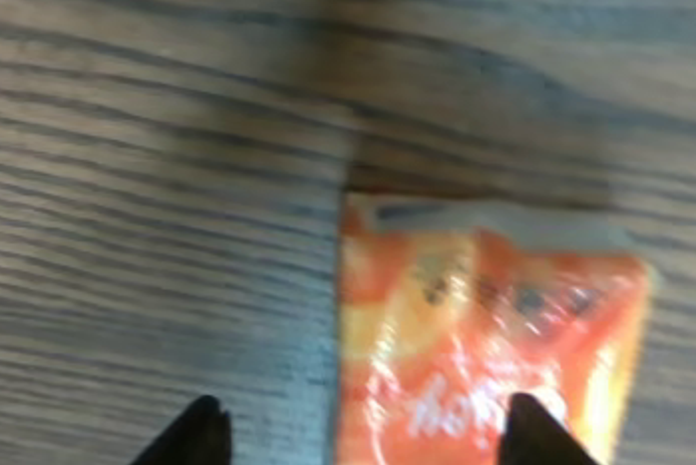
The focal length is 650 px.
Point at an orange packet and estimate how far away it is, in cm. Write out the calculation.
Position in the image: (497, 290)
Opposite edges: (341, 377), (628, 389)
Size in the image = √((628 − 341)² + (389 − 377)²) = 287 px
Physical size ≈ 5.5 cm
Distance from the camera = focal length × physical size ÷ size in the image = 650 × 5.5 ÷ 287 = 12.5 cm
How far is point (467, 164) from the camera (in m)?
0.125
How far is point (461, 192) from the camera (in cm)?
12.7
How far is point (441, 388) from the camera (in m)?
0.119
